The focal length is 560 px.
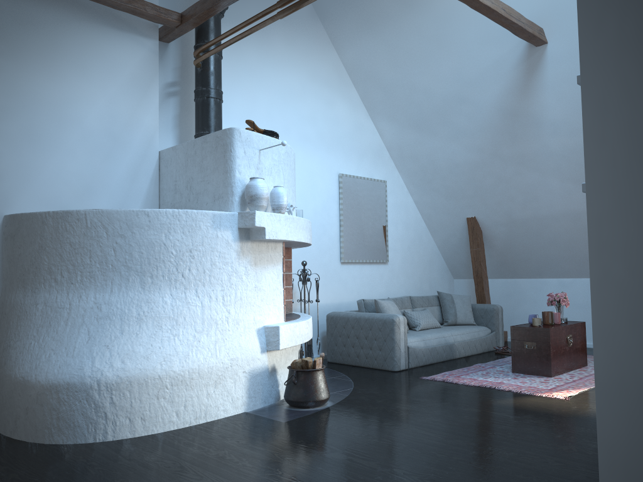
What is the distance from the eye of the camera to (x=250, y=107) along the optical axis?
6471mm

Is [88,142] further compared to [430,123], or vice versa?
[430,123]

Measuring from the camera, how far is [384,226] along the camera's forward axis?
7.99m

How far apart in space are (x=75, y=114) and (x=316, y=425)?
335 cm

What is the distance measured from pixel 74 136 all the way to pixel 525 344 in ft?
15.7

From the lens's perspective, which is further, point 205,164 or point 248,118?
point 248,118

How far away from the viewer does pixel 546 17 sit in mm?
5788

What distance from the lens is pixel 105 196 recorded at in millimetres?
5033

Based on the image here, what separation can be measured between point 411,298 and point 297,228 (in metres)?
2.98

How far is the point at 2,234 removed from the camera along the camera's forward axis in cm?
444

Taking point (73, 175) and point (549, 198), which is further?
point (549, 198)

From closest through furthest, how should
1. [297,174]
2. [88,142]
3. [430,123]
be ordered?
[88,142]
[297,174]
[430,123]

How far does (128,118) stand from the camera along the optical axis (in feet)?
17.2

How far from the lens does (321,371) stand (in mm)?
4574

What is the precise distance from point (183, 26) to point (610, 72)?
5.11m

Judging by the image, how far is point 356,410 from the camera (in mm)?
4388

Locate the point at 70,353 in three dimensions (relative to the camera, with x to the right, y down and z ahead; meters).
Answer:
(-1.71, 0.77, 3.79)

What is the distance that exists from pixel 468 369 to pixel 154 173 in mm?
3868

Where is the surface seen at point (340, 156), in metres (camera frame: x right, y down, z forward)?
(0.26, -1.14, 7.49)

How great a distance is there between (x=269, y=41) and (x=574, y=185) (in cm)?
413

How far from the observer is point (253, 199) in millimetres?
4509

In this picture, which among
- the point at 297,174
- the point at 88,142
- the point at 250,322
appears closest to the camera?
the point at 250,322

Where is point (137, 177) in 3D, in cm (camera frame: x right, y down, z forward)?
(-174, -60, 526)
